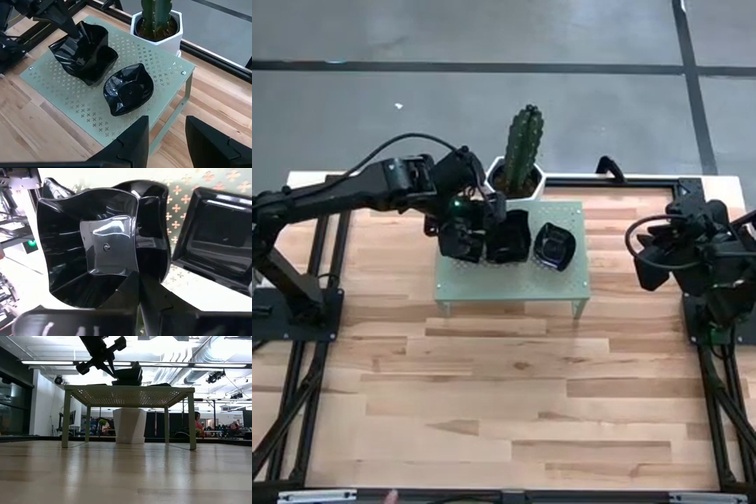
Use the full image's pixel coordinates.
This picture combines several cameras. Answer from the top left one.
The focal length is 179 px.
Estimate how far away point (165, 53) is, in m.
0.383
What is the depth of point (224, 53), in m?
1.600
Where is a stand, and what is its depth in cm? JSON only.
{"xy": [56, 83], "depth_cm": 37.5}
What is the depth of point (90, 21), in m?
0.461
